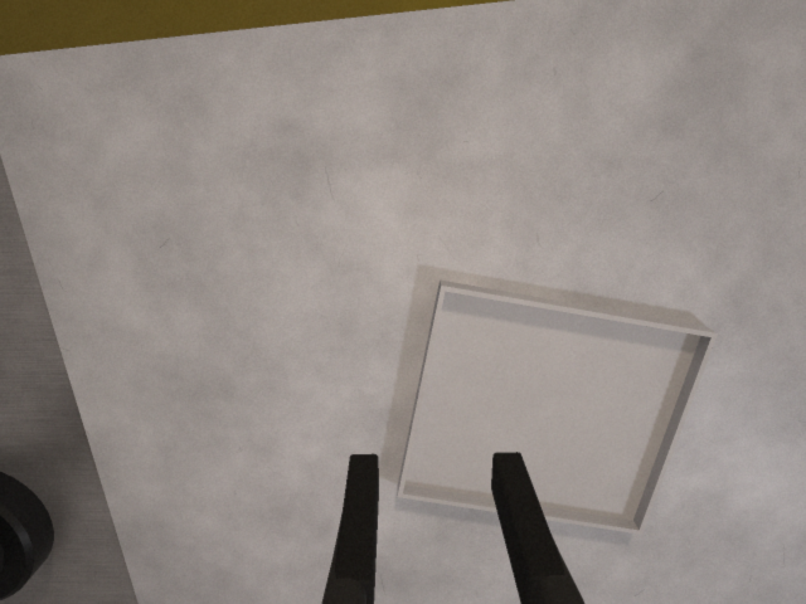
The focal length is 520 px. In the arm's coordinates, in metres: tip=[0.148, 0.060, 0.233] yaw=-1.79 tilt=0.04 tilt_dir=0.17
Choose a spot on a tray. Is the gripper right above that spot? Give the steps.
Tray: at (550, 404)
Spot straight below the gripper: (419, 304)
Error right in the image ≈ 0.077 m
Error up in the image ≈ -0.062 m
Image right, in the arm's axes = (cos(yaw), sin(yaw)) = (cos(-1.79), sin(-1.79)) = (-0.217, -0.976)
Image up, in the arm's axes = (-sin(yaw), cos(yaw)) = (0.976, -0.217)
Move = error right * image right + error up * image up = 0.077 * (-0.217, -0.976) + (-0.062) * (0.976, -0.217) = (-0.077, -0.062) m
New position = tip + move = (0.148, 0.060) + (-0.077, -0.062) = (0.071, -0.002) m
Distance to move = sqrt((-0.077)^2 + (-0.062)^2) = 0.099 m
Lined up (within 0.02 m)? 0.099 >= 0.02, so no
